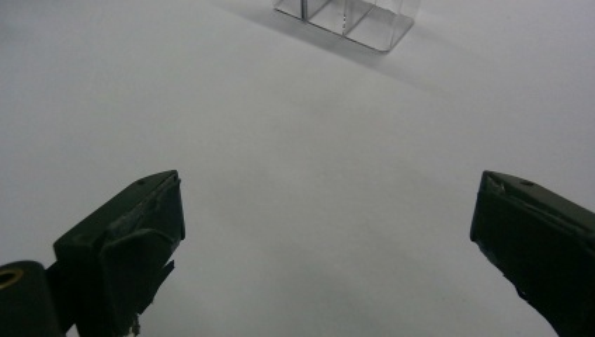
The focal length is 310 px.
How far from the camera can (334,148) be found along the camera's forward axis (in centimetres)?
21.3

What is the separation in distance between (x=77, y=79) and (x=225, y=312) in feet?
0.790

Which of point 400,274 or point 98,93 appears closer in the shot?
point 400,274

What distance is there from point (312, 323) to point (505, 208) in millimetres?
119

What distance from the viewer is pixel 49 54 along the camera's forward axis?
285mm

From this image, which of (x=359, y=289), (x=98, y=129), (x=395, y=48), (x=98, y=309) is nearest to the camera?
(x=98, y=309)

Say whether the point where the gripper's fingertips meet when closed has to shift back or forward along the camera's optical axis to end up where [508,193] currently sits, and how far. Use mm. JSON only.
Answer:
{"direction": "back", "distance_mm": 36}

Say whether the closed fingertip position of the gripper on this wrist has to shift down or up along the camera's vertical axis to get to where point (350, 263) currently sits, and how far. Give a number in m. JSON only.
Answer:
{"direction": "down", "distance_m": 0.048}

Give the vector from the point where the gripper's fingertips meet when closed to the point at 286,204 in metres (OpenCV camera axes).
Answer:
(-0.015, 0.016, 0.082)

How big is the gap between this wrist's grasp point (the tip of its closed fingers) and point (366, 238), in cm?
8.3

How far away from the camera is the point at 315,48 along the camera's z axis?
0.268m

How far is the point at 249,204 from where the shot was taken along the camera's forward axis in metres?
0.196

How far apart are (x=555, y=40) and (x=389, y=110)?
0.550 ft

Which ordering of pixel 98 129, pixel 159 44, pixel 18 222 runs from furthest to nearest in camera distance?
pixel 159 44 → pixel 98 129 → pixel 18 222

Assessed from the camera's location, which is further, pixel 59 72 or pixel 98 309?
pixel 59 72

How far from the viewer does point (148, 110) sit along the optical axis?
0.242m

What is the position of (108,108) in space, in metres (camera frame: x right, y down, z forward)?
(-0.152, -0.048, 0.246)

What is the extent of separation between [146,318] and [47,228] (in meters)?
0.096

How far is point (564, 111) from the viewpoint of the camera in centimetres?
21.9

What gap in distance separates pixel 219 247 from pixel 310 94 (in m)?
0.133

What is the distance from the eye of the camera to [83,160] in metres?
0.221

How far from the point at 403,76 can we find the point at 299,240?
0.157 m

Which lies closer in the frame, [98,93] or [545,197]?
[545,197]

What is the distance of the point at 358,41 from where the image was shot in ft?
0.877

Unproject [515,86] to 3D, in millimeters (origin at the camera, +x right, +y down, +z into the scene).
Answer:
(169, -63, 234)

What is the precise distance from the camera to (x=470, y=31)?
270 millimetres

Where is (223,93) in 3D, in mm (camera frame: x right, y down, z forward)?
(-59, -60, 246)
